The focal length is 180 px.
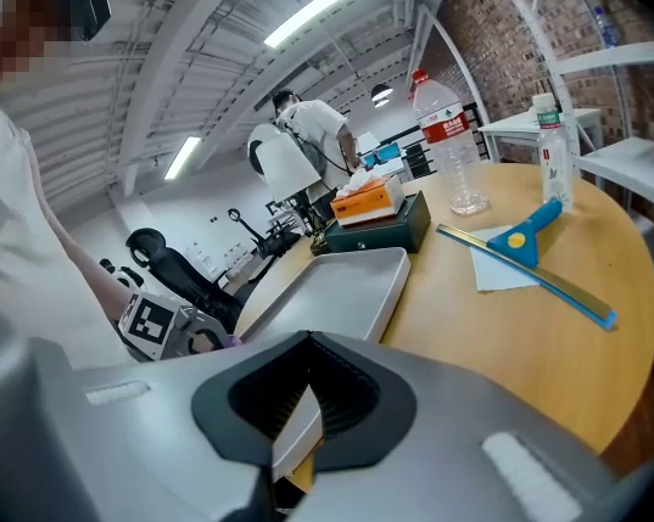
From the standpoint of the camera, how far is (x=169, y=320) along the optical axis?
0.670 ft

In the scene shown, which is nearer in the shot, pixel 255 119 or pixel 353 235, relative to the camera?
pixel 353 235

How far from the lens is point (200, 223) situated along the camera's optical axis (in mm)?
2946

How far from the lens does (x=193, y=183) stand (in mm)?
2864

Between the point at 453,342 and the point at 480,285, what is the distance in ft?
0.269

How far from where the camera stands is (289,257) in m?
0.640

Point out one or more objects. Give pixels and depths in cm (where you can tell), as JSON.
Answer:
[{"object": "tray", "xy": [340, 285], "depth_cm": 33.3}, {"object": "water bottle", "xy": [450, 139]}]

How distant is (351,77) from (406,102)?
4.797 ft

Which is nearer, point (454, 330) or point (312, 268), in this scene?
point (454, 330)

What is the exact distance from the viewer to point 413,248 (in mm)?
308

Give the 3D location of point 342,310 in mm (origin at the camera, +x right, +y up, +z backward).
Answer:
(24, -76, -277)

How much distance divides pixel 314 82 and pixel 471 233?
3704mm

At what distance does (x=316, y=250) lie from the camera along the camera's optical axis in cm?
52.3

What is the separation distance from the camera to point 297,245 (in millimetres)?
712

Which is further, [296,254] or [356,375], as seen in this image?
[296,254]

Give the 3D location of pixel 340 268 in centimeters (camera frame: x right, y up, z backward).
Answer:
(2.8, -1.5, -37.9)

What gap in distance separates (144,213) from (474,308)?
3731mm

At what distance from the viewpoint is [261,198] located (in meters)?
3.892
